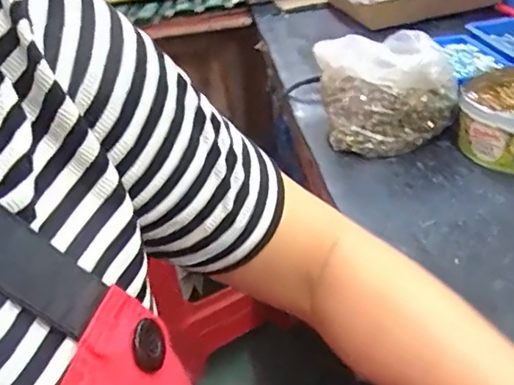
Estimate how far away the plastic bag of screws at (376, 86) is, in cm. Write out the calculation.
Edge pixels: (319, 93), (458, 93)
Actual size ~ 16.1 cm
Size in pixels = 458 - 319 = 139 px
Focal length ~ 540 px
Depth = focal length * actual size / size in pixels = 540 * 16.1 / 139 = 62.5 cm
